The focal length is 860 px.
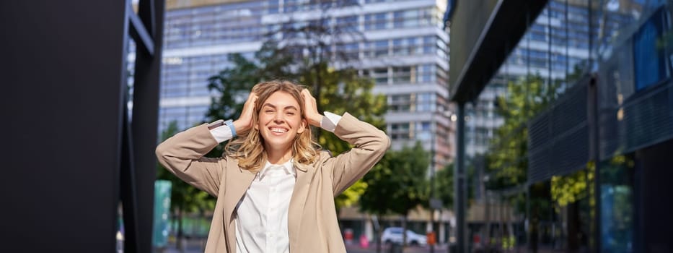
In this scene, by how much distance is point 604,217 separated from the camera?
7895 mm

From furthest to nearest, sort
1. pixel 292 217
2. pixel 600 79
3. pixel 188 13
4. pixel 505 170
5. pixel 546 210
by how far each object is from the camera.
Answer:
pixel 188 13
pixel 505 170
pixel 546 210
pixel 600 79
pixel 292 217

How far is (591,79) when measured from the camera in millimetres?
8234

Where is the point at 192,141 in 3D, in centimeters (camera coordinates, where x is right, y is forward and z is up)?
(-40, 238, -4)

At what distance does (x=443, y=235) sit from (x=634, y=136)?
30157 millimetres

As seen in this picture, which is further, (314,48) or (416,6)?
(416,6)

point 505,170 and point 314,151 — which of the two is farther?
point 505,170

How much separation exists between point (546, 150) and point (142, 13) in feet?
17.0

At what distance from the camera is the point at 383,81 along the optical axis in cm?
3084

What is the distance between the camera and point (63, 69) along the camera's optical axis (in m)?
5.05

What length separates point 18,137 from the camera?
4.96 m

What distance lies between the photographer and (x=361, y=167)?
2.39m

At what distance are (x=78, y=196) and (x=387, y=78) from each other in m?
26.3

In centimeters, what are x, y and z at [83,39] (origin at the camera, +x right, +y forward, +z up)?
(-150, 511, 52)

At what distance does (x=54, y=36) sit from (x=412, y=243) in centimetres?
3825

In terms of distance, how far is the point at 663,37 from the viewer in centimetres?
605

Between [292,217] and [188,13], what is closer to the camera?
[292,217]

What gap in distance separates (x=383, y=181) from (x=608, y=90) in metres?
26.6

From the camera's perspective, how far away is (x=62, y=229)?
4988 millimetres

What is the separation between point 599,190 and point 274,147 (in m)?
6.19

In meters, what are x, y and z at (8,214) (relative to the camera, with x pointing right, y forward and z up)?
(-1.87, 4.90, -0.50)

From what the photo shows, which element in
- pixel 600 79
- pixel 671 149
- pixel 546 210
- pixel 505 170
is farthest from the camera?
pixel 505 170

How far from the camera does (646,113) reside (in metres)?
6.50
